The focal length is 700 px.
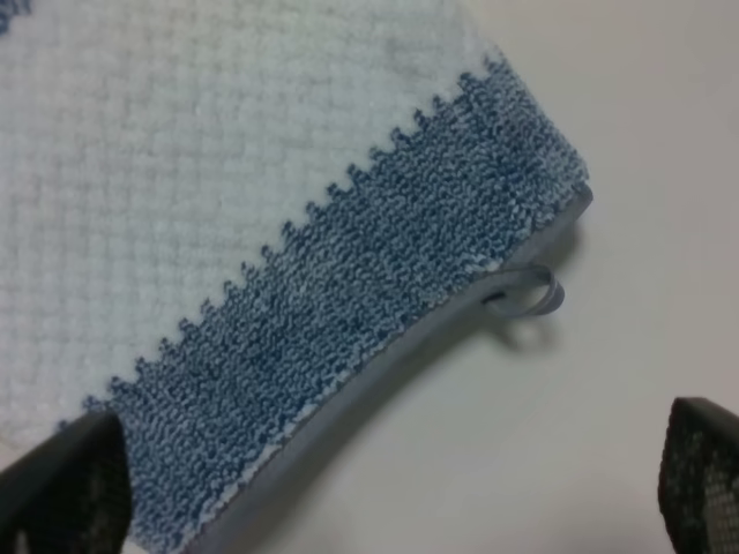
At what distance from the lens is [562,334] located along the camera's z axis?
22.3 cm

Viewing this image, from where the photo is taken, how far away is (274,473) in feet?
0.68

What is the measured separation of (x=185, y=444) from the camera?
198mm

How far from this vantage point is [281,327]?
201mm

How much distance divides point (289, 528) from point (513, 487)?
0.07 m

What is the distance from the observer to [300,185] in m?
0.20

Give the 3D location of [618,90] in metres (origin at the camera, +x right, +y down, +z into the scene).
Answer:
(0.078, -0.059, 0.222)

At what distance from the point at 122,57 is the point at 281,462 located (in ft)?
0.40

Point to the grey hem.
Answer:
(381, 369)

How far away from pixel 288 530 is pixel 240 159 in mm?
113

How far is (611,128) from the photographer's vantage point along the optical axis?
0.730ft

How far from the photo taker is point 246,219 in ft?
0.65

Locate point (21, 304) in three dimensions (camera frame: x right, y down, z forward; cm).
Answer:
(-9.5, 0.7, 19.4)

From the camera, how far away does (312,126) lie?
19.9cm

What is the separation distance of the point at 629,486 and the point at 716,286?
6.9 cm
